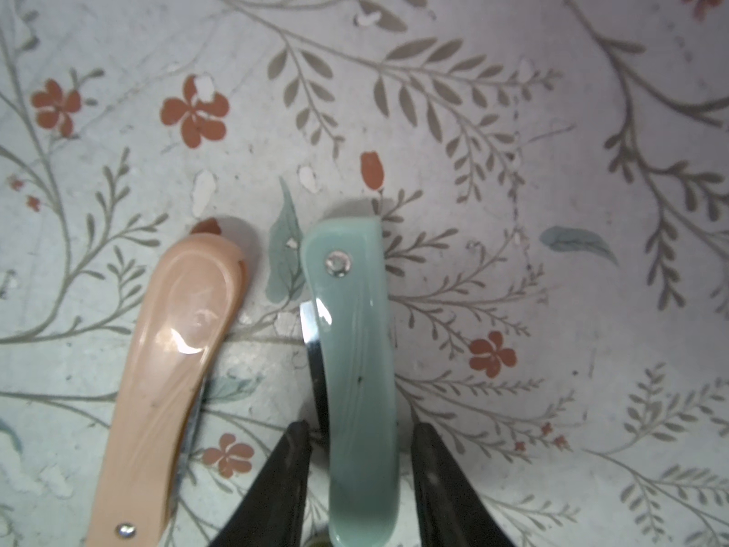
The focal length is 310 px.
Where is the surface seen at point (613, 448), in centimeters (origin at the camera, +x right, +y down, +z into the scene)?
(8.3, 5.4, 10.4)

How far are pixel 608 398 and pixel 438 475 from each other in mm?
67

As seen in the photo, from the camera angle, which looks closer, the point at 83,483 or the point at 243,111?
the point at 243,111

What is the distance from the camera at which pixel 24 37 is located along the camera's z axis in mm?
76

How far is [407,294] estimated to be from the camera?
3.61 inches

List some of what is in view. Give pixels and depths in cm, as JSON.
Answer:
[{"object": "mint knife", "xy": [352, 331], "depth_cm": 8.5}]

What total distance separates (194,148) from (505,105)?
85 millimetres

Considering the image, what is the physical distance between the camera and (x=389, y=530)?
3.79 inches

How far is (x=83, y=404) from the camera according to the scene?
0.096 metres

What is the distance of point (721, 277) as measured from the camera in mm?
94

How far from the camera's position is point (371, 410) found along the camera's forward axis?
8.9cm

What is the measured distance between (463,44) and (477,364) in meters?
0.084

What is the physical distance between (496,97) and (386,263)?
0.167 ft

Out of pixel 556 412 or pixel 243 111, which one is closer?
pixel 243 111

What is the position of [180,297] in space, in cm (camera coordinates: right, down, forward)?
(-4.8, 0.6, 8.0)

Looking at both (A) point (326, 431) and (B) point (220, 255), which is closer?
(B) point (220, 255)

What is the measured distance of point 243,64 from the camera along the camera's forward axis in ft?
0.258

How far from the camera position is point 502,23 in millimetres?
79
